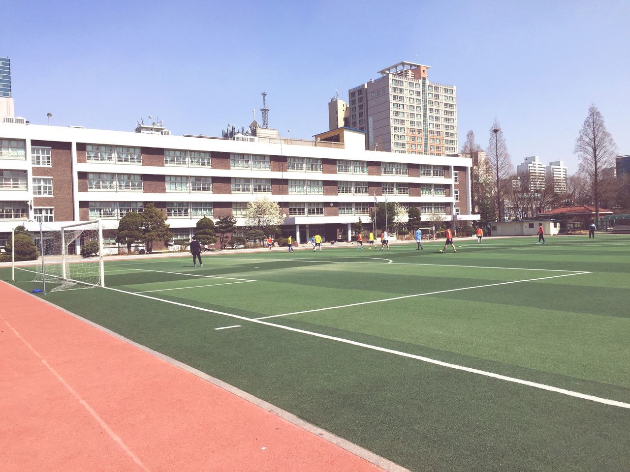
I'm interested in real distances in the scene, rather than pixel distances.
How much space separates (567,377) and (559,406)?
1112 mm

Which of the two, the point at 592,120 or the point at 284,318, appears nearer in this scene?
the point at 284,318

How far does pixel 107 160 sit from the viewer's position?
59688 mm

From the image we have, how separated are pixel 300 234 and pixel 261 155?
1447 cm

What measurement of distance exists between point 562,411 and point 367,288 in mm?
10744

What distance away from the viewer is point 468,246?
43969mm

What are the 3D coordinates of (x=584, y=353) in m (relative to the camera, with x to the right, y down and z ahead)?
(4.12, 1.80, 7.03)

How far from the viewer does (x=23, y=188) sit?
176 ft

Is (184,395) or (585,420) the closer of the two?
(585,420)

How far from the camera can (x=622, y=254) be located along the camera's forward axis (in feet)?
88.2

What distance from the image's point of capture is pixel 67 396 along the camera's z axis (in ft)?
19.8

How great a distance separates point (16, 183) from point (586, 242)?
6200 centimetres

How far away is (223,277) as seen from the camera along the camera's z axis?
2166 centimetres

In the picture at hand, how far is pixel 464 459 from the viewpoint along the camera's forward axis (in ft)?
12.9

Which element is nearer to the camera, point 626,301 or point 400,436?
point 400,436

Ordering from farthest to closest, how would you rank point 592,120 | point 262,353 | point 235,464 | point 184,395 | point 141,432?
1. point 592,120
2. point 262,353
3. point 184,395
4. point 141,432
5. point 235,464

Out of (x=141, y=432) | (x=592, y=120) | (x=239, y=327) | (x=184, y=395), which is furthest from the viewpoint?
(x=592, y=120)

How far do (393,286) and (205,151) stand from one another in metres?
57.3

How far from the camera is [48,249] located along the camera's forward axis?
3150 centimetres

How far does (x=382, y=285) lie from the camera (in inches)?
633

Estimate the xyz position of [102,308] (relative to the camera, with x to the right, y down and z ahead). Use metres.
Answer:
(-6.30, 2.14, 13.65)

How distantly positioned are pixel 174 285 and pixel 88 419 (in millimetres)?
14250

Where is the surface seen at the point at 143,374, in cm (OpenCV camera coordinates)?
(-255, 206, 686)
